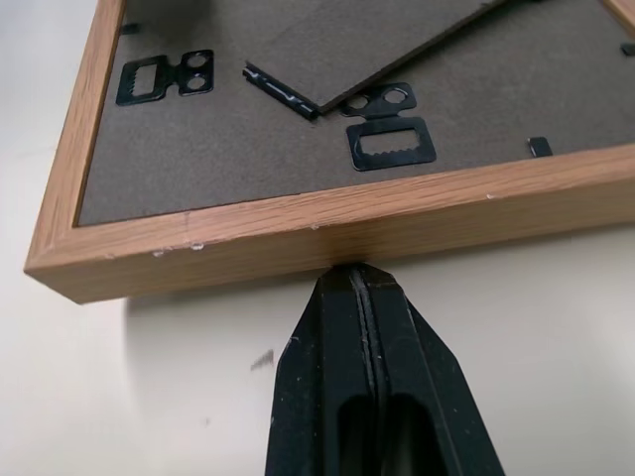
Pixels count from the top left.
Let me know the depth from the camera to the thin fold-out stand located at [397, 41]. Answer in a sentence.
From the look of it, the thin fold-out stand located at [397, 41] is 11.3 cm from the camera.
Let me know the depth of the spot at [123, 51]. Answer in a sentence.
From the look of it, the spot at [123, 51] is 12.5 cm from the camera.
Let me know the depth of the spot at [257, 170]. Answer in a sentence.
From the look of it, the spot at [257, 170] is 9.1 cm from the camera.
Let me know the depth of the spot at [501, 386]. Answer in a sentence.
From the look of it, the spot at [501, 386] is 9.1 cm from the camera.
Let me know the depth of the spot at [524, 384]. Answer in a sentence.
From the look of it, the spot at [524, 384] is 9.1 cm from the camera.
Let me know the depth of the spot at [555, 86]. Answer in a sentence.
From the look of it, the spot at [555, 86] is 10.2 cm from the camera.
